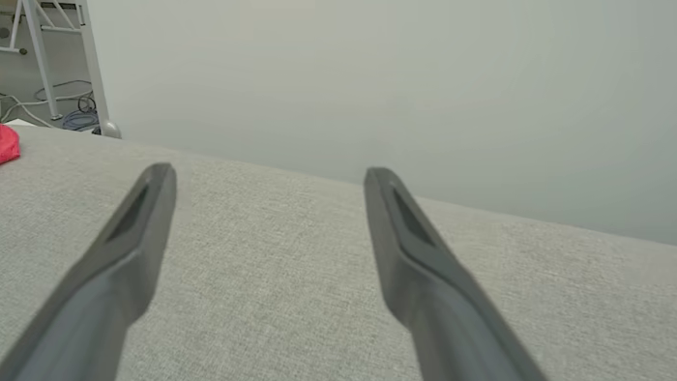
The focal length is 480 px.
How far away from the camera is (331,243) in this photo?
1.187 ft

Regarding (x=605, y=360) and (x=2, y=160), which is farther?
(x=2, y=160)

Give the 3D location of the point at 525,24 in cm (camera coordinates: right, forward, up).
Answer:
(20.0, 53.6, 18.0)

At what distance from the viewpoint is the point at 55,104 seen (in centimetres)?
141.2

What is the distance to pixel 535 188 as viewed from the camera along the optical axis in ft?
2.066

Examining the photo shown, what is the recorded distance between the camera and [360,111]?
65.0 centimetres

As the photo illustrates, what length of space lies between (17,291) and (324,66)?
45.7cm

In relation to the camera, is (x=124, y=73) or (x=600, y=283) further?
(x=124, y=73)

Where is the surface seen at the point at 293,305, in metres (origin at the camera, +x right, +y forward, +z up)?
(-0.029, 0.302, -0.070)

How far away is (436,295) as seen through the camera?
0.267 feet

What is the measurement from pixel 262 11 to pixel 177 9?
14.5 cm

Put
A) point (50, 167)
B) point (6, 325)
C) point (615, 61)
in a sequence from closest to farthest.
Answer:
point (6, 325) < point (50, 167) < point (615, 61)

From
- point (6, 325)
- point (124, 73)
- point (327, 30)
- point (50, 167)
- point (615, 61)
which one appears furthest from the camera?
point (124, 73)

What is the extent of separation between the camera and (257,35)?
639mm

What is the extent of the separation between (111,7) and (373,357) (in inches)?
26.93

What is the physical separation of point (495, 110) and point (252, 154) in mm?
354

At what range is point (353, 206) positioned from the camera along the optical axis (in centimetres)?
42.0

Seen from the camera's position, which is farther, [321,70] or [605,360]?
[321,70]

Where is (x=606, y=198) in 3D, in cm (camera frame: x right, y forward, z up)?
(30.4, 60.9, -0.7)

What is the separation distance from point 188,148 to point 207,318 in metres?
0.553

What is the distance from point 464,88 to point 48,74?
4.410 feet

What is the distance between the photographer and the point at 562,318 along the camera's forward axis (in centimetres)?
31.8

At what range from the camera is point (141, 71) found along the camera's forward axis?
0.740 m
